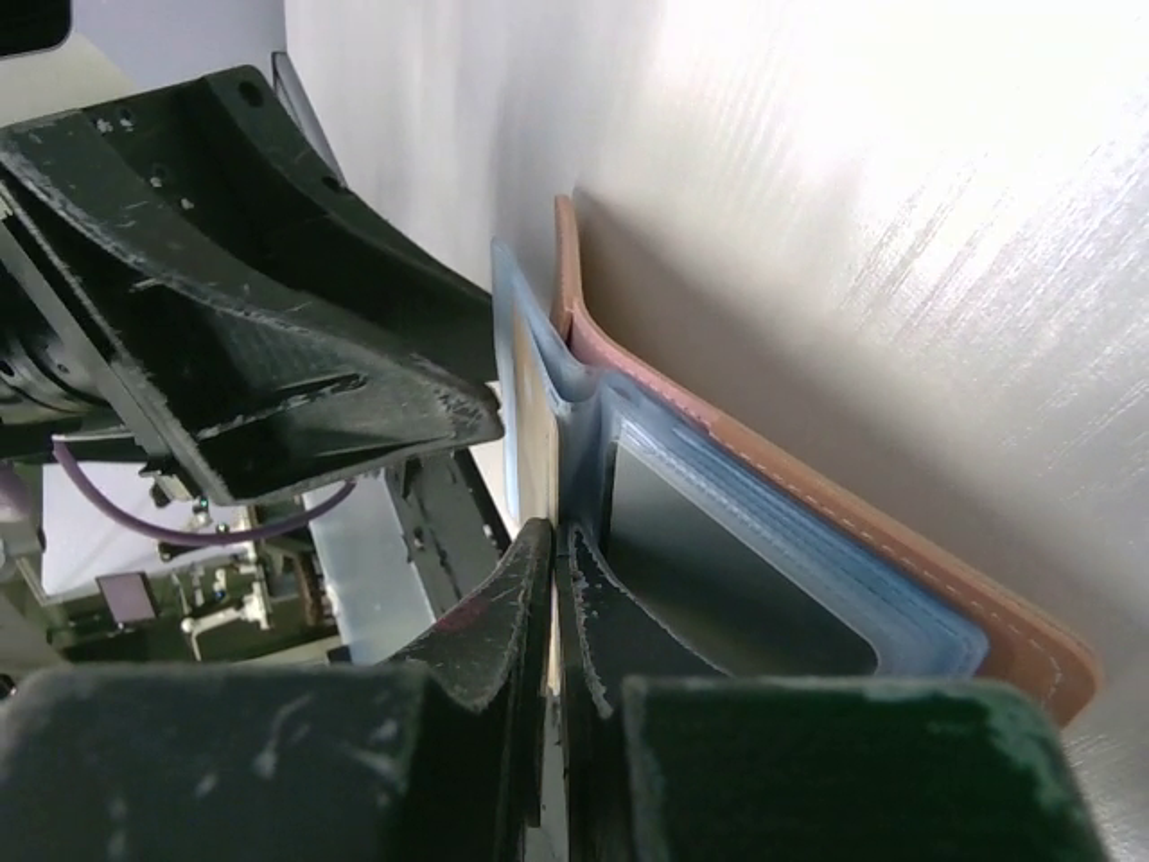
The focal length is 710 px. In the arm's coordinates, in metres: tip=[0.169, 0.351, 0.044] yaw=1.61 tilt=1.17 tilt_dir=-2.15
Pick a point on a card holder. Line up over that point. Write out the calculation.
Card holder: at (1034, 654)
Spot straight below the gripper: (681, 504)
Gap right in the image ≈ 0.083 m
Gap up in the image ≈ 0.012 m (measured in the arm's xy plane; from this camera angle, the point appears below the landing spot)
Image right, in the arm's axes = (cos(yaw), sin(yaw)) = (cos(1.61), sin(1.61)) = (-0.039, 0.999)
Image up, in the arm's axes = (-sin(yaw), cos(yaw)) = (-0.999, -0.039)
Move = gap right × image right + gap up × image up = 0.083 × (-0.039, 0.999) + 0.012 × (-0.999, -0.039) = (-0.015, 0.082) m
Target = tip + move = (0.169, 0.351) + (-0.015, 0.082) = (0.154, 0.433) m
Distance to move = √((-0.015)² + 0.082²) = 0.083 m
Lined up to begin with (within 0.02 m)? 0.083 ≥ 0.02, so no
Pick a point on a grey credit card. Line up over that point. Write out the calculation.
Grey credit card: at (711, 591)
Spot straight below the gripper: (681, 504)
Gap right in the image ≈ 0.038 m
Gap up in the image ≈ 0.003 m
Image right, in the arm's axes = (cos(yaw), sin(yaw)) = (cos(1.61), sin(1.61)) = (-0.039, 0.999)
Image up, in the arm's axes = (-sin(yaw), cos(yaw)) = (-0.999, -0.039)
Move = gap right × image right + gap up × image up = 0.038 × (-0.039, 0.999) + 0.003 × (-0.999, -0.039) = (-0.004, 0.038) m
Target = tip + move = (0.169, 0.351) + (-0.004, 0.038) = (0.165, 0.389) m
Distance to move = √((-0.004)² + 0.038²) = 0.038 m
Lined up to begin with (within 0.02 m)? 0.038 ≥ 0.02, so no
